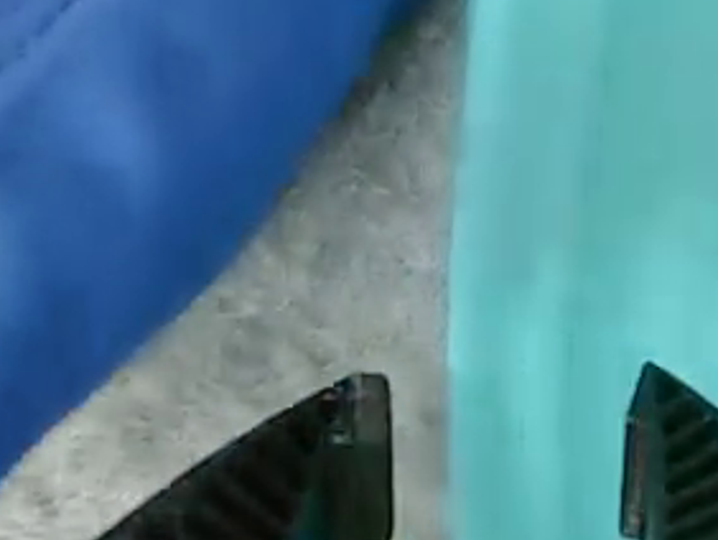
From the lens, the surface at (92, 304) is about 4.4 inches away.
Along the camera's viewing axis, the surface at (192, 533) is 3.9 inches out.
Seen from the camera, the surface at (258, 14) lies at a depth of 4.4 inches.
From the viewpoint of this photo, the surface at (67, 1) is 4.2 inches away.
The surface at (19, 184) appears at a camera distance of 4.2 inches.
The distance from the camera to the surface at (215, 6) comes out to 4.3 inches.
